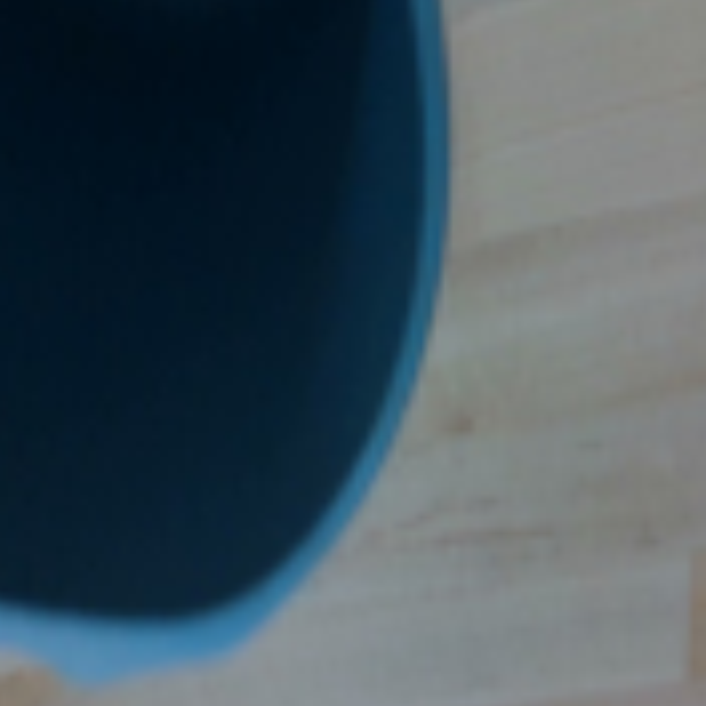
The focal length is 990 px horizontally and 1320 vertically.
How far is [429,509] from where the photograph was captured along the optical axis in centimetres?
23.4

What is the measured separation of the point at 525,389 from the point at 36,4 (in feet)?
0.376

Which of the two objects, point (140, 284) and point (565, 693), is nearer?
point (140, 284)

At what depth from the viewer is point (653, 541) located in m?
0.237

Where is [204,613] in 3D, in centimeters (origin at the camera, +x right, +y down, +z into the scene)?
(-1.5, 1.9, 9.9)

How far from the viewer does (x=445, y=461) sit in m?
0.228

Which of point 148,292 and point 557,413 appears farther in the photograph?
point 557,413

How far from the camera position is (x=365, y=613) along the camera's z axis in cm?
24.7

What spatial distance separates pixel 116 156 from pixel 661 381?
12.4 cm

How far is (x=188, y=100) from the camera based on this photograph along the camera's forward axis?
17.1 centimetres

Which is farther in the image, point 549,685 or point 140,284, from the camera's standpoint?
point 549,685

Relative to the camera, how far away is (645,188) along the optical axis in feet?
0.654

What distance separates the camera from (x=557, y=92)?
192 mm

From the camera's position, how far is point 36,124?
0.522 ft

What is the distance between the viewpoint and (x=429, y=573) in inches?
9.52

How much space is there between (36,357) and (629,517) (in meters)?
0.152

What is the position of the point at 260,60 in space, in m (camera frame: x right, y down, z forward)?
(-0.016, -0.037, 0.170)

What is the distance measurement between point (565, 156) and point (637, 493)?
69mm

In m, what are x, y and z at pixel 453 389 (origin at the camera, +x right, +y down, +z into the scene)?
(0.022, 0.006, 0.220)

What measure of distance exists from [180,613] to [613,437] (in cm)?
14.7
